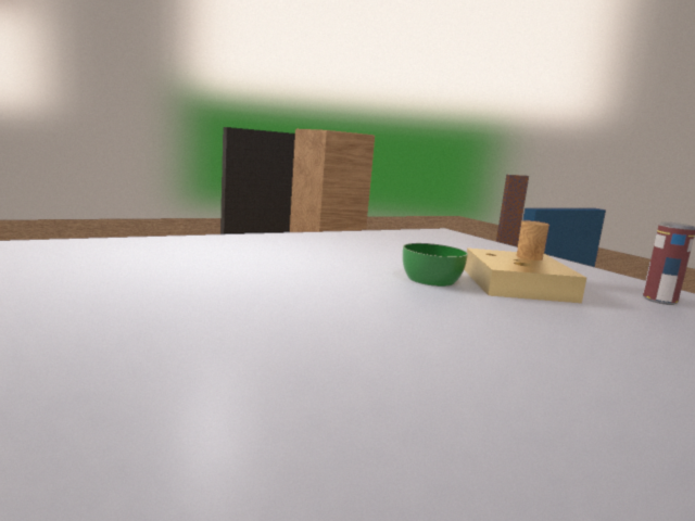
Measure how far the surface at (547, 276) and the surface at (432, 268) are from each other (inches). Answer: 7.1 in
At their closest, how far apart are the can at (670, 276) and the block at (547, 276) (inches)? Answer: 5.3 in
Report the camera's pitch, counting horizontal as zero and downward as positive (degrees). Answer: 13 degrees
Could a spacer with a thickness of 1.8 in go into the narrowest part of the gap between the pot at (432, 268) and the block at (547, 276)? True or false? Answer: false
